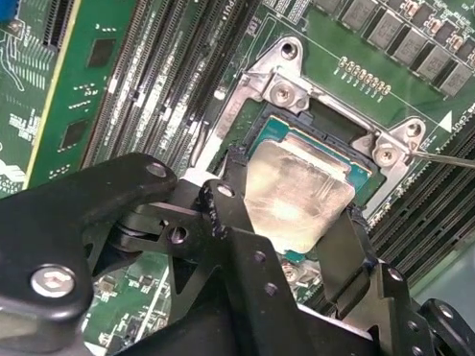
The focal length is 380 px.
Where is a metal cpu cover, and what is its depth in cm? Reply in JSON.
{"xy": [297, 192], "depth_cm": 14.5}
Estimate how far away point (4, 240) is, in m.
0.062
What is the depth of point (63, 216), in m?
0.074
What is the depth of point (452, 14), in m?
0.122
